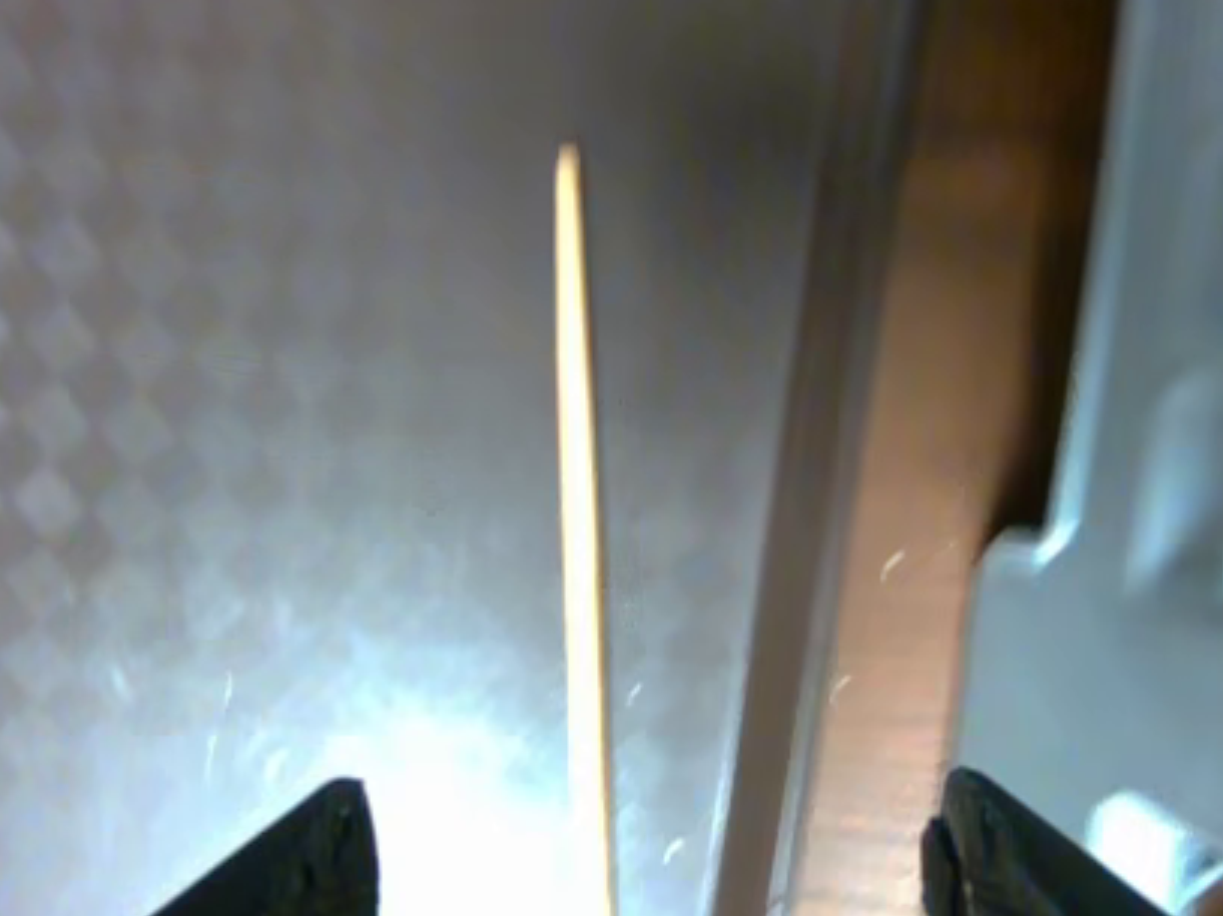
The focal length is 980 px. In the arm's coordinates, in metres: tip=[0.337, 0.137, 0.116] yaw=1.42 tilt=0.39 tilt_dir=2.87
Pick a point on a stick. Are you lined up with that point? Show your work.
Stick: pixel (590, 728)
Going straight down, the gripper lands at: (612, 638)
Gap right in the picture ≈ -0.005 m
Gap up in the picture ≈ -0.021 m
Picture right, in the arm's axes = (cos(yaw), sin(yaw)) = (cos(1.42), sin(1.42)) = (0.150, 0.989)
Picture up, in the arm's axes = (-sin(yaw), cos(yaw)) = (-0.989, 0.150)
Move = gap right × picture right + gap up × picture up = -0.005 × (0.150, 0.989) + (-0.021) × (-0.989, 0.150) = (0.020, -0.008) m
Goal = tip + move = (0.337, 0.137) + (0.020, -0.008) = (0.357, 0.129) m
Distance to move = √(0.020² + (-0.008)²) = 0.022 m
Lined up (within 0.02 m)? 0.022 ≥ 0.02, so no
